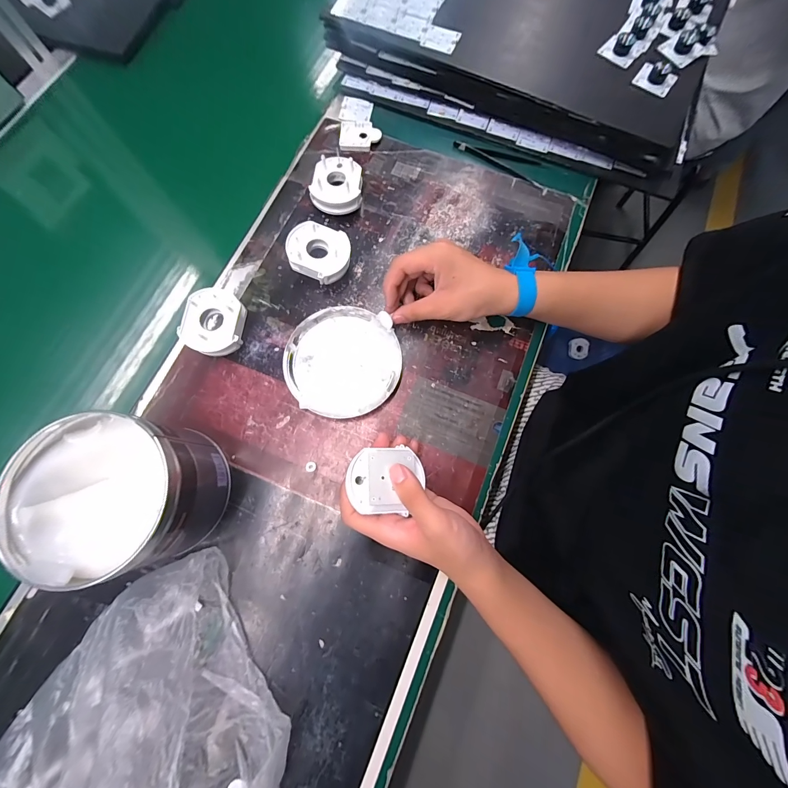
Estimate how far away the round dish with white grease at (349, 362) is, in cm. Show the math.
Endpoints: (283, 362), (402, 362)
Real size ≈ 13.5 cm
Size in the image = 402 − 283 = 119 px
Focal length ≈ 330 px
Distance from the camera = focal length × real size ÷ size in the image = 330 × 13.5 ÷ 119 = 37.4 cm
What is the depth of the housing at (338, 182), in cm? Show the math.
Endpoints: (335, 156), (335, 215)
Real size ≈ 7.5 cm
Size in the image = 215 − 156 = 59 px
Distance from the camera = focal length × real size ÷ size in the image = 330 × 7.5 ÷ 59 = 41.9 cm
